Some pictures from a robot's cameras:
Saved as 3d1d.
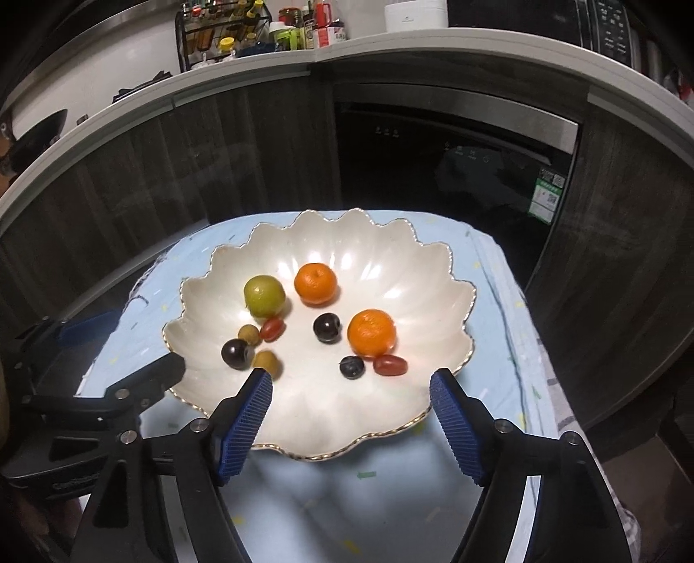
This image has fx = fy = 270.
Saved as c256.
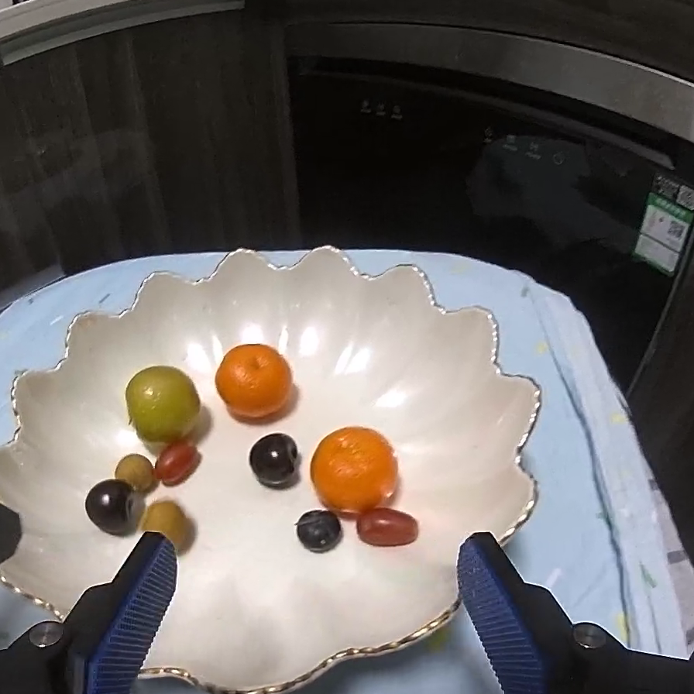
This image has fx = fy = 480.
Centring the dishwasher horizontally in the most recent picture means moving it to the left.
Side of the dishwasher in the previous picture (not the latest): right.
